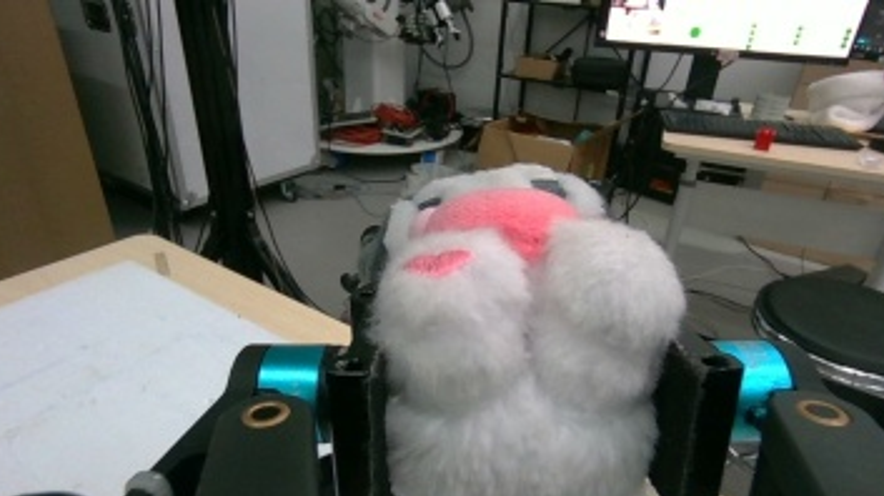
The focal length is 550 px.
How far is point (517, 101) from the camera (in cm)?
320.4
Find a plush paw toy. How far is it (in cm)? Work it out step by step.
Position in the image: (522, 311)
Edges: (369, 335), (657, 385)
Size in pixels = sqrt((657 - 369)^2 + (385 - 335)^2) = 292 px
Real size: about 4.6 cm
Distance = focal length * real size / size in pixels = 550 * 4.6 / 292 = 8.7 cm
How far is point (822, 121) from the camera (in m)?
1.332
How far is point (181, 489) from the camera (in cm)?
6.9
